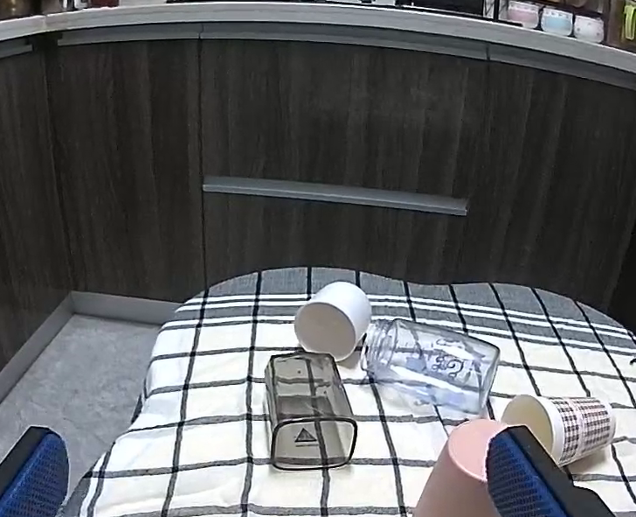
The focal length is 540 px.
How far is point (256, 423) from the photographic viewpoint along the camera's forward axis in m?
0.457

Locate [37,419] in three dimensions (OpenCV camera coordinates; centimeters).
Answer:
(-62.3, 35.6, 104.0)

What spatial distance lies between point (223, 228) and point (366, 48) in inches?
20.54

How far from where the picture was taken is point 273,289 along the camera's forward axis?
67.2 centimetres

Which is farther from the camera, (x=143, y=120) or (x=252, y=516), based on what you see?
(x=143, y=120)

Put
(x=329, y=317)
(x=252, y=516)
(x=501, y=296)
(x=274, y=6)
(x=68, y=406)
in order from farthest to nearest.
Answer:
(x=68, y=406), (x=274, y=6), (x=501, y=296), (x=329, y=317), (x=252, y=516)

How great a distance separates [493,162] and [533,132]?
0.366 ft

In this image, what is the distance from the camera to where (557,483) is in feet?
0.280

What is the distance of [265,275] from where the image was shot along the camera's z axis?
0.703 m

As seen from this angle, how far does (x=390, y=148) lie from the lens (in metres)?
1.113

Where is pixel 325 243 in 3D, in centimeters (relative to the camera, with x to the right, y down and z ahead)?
(1.7, -3.4, 122.2)

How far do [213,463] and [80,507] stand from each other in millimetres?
115

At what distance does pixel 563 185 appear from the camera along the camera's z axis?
3.606 feet

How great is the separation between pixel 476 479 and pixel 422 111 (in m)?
0.907

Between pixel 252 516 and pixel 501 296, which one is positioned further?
pixel 501 296

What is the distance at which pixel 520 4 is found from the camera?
3.935 ft

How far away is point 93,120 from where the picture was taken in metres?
1.138

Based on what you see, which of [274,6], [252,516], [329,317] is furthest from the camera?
[274,6]

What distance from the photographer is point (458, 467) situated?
293 millimetres

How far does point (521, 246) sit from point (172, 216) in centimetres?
81.5

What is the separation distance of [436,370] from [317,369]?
0.111 m

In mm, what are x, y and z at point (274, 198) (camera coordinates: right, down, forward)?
(-95, -134, 1185)
